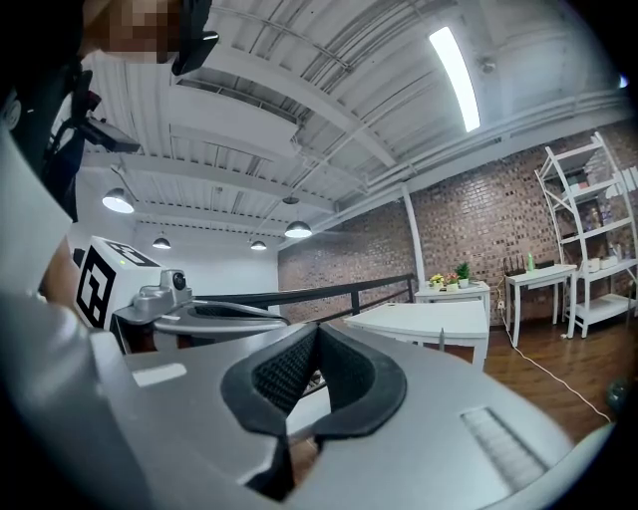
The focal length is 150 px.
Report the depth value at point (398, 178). 2.18 m
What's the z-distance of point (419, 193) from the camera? 2.18 m
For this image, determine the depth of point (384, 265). 2.67 m
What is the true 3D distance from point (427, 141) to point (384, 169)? 0.91 m
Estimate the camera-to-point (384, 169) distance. 2.50 m
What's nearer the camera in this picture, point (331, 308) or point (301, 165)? Point (301, 165)
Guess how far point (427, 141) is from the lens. 1.76 m
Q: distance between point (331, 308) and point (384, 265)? 1.85 m
